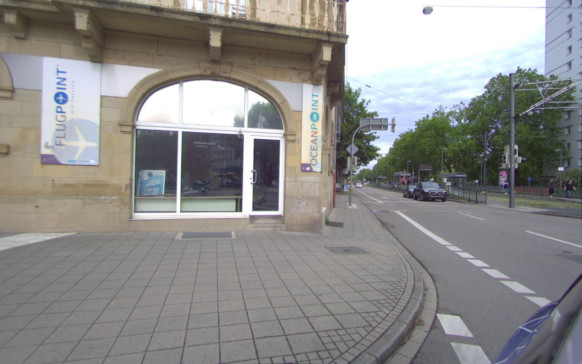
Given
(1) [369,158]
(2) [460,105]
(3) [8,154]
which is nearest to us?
(3) [8,154]

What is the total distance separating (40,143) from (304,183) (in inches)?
235

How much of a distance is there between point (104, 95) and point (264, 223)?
4651 millimetres

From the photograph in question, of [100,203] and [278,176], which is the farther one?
[278,176]

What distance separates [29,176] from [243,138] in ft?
15.3

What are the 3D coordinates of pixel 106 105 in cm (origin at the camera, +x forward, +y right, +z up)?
(675, -405, 158)

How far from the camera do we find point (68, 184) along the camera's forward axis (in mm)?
6580

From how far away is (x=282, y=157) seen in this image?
7956 mm

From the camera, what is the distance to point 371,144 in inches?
1535

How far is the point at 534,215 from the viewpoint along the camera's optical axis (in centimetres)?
1373

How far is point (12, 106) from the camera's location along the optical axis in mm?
6331

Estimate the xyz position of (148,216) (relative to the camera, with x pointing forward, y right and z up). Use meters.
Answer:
(7.17, -3.30, -0.86)

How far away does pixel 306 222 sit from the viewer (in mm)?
7856

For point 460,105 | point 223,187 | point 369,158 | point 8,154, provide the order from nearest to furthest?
point 8,154, point 223,187, point 369,158, point 460,105

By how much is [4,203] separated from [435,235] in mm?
10868

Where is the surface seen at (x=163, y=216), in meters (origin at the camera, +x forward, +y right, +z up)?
(7.26, -2.97, -0.88)

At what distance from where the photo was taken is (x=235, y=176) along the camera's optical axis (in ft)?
25.2

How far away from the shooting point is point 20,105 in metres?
6.36

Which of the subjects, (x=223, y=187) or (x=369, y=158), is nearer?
(x=223, y=187)

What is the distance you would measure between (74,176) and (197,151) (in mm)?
6003

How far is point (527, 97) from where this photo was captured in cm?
5052

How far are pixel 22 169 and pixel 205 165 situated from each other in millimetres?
6432

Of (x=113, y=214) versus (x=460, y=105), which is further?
(x=460, y=105)
